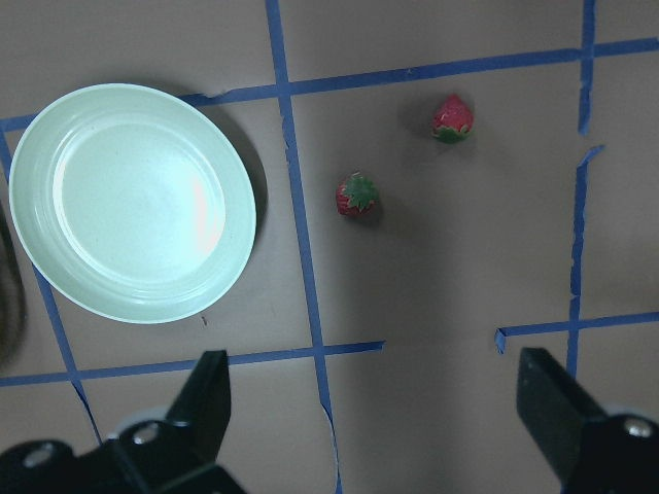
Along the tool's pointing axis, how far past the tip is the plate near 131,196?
The plate near 131,196: 247 mm.
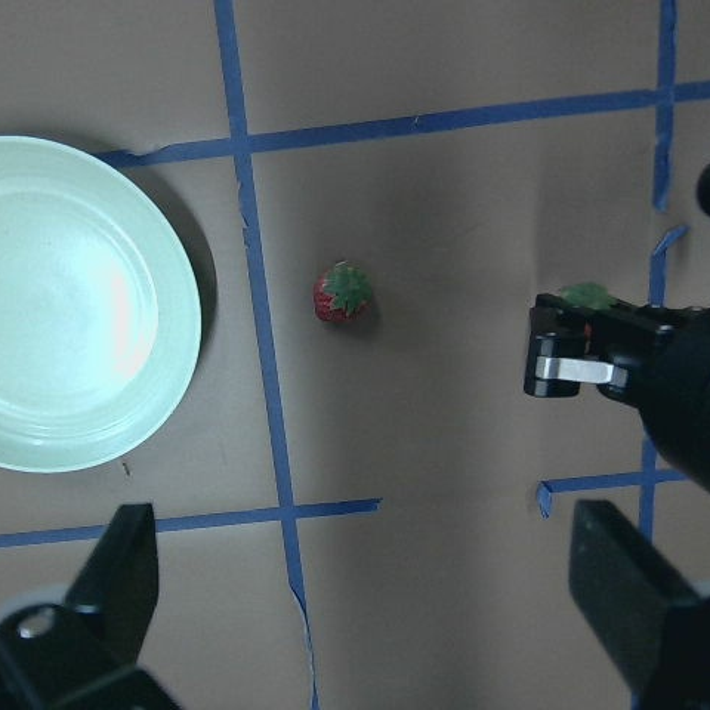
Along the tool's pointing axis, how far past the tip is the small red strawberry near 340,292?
The small red strawberry near 340,292: 234 mm.
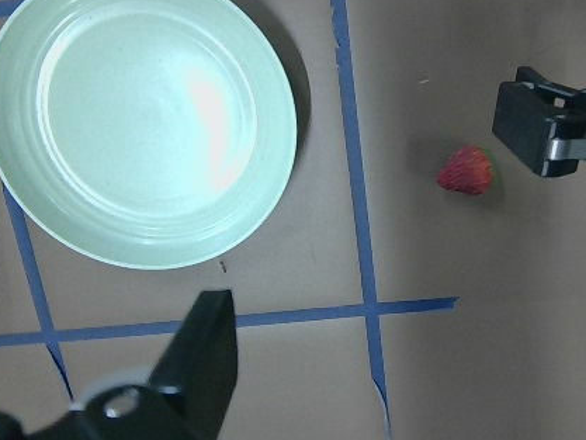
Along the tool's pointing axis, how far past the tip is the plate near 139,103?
The plate near 139,103: 270 mm.
